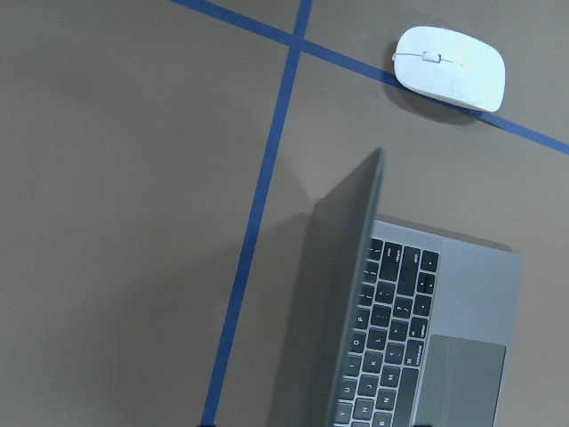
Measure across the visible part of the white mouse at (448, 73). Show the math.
Actual size: about 5.9 cm
Edge pixels: (440, 100), (461, 34)
Apparent size = sqrt((461 - 440)^2 + (100 - 34)^2) = 69 px
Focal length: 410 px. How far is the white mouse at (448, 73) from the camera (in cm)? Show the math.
Distance from the camera = focal length * actual size / apparent size = 410 * 5.9 / 69 = 35.1 cm
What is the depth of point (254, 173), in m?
0.315
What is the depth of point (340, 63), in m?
0.338
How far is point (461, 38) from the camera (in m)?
0.345
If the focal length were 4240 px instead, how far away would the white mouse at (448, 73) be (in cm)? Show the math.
Distance from the camera = focal length * actual size / apparent size = 4240 * 5.9 / 69 = 362.6 cm
